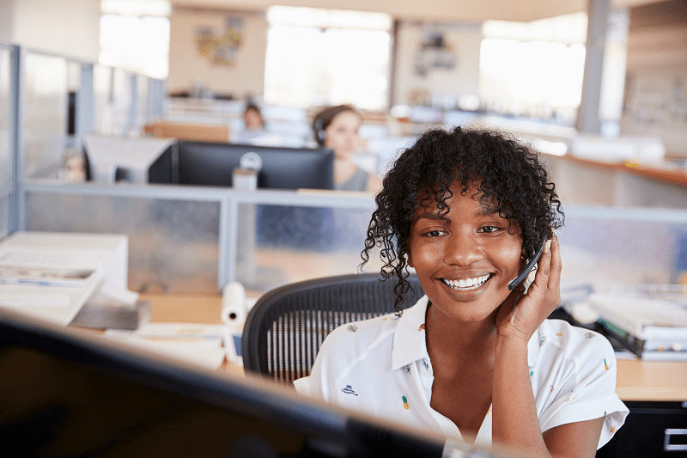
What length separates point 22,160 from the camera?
1.97 metres

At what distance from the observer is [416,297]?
129cm

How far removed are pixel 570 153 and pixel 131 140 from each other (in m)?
4.09

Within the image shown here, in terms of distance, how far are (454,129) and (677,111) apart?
26.7 ft

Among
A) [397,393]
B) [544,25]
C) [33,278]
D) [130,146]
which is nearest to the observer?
[397,393]

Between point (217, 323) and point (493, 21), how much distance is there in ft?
35.5

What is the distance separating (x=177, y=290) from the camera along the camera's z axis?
2.04 m

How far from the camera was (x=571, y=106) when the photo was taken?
9914mm

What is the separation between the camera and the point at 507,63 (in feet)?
40.6

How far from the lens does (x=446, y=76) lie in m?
12.5

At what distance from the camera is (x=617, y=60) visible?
8.88 metres

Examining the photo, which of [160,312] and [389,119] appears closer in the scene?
[160,312]

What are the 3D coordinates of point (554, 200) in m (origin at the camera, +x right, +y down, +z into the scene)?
(0.30, -0.04, 0.98)

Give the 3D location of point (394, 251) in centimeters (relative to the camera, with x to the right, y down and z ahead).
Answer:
(8, 3, 107)

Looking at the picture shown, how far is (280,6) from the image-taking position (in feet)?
35.6

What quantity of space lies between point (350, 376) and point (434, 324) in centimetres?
14

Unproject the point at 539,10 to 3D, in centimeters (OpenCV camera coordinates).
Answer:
(307, -341, 1074)

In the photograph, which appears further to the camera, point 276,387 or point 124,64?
point 124,64

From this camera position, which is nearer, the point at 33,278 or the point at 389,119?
the point at 33,278

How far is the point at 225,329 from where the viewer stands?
5.22ft

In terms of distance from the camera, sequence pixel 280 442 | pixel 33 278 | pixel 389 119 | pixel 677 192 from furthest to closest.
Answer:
pixel 389 119, pixel 677 192, pixel 33 278, pixel 280 442

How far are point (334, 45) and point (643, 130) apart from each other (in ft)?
18.8

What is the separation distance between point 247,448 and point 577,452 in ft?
2.23
